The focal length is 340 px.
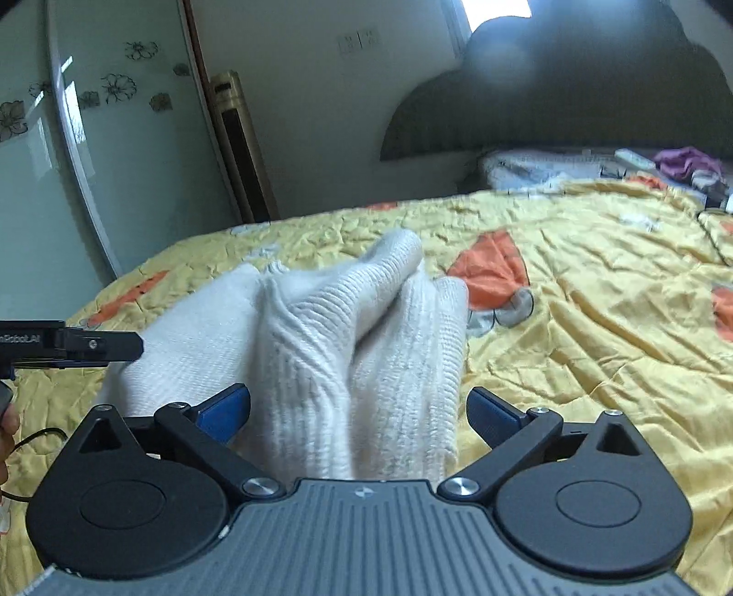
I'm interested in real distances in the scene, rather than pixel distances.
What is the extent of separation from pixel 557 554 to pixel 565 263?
33.2cm

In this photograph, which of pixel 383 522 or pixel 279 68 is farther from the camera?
pixel 279 68

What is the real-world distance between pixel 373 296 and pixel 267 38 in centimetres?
155.9

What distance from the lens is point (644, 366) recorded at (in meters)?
0.165

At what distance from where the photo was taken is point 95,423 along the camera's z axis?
0.221ft

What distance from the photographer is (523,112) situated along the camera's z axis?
3.430 feet

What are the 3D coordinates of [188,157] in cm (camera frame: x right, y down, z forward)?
(-74.5, -64.8, 124.2)

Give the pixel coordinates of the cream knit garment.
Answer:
(348, 349)

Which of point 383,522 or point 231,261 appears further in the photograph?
point 231,261

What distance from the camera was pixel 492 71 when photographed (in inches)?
39.09

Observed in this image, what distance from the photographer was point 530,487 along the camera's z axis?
0.173 feet

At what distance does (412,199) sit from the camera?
1365 mm

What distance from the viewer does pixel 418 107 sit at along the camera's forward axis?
3.779 feet

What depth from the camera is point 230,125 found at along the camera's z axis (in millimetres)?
1152

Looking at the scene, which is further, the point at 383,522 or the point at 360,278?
the point at 360,278

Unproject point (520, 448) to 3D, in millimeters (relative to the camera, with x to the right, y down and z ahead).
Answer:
(38, 34, 70)

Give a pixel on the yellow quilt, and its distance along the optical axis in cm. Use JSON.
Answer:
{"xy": [596, 321], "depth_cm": 21.9}

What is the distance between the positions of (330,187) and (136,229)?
0.822m

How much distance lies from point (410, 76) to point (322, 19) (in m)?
0.464
